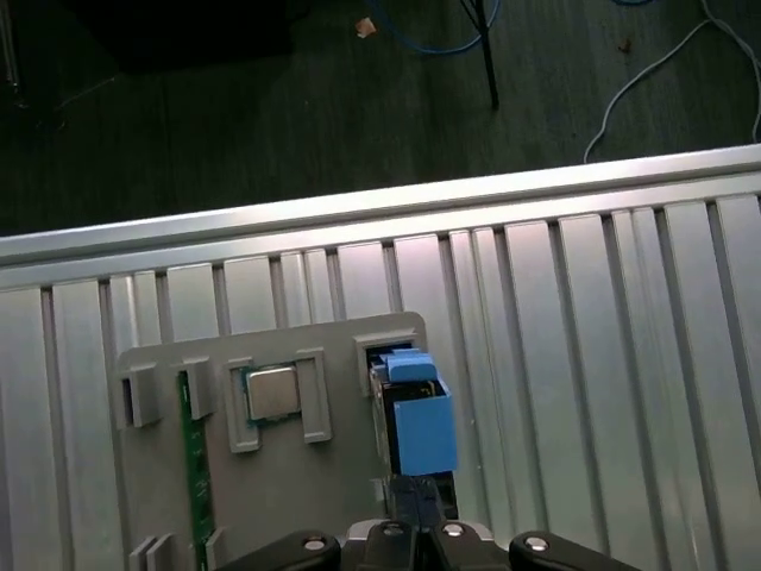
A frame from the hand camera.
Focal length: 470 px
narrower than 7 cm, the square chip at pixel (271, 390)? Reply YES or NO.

YES

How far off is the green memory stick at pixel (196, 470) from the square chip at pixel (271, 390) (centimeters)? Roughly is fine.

around 7 cm

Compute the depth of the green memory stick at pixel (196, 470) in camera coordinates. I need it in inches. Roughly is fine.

around 11 in

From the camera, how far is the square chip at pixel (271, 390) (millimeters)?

around 302 mm

